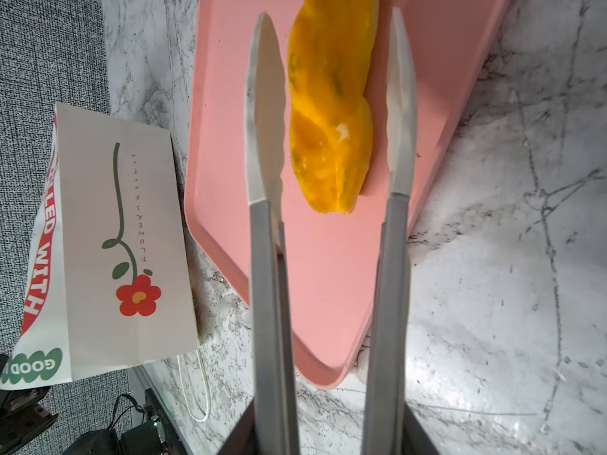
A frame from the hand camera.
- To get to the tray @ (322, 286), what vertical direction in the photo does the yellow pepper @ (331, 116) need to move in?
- down
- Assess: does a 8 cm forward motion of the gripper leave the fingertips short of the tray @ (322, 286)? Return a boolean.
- true
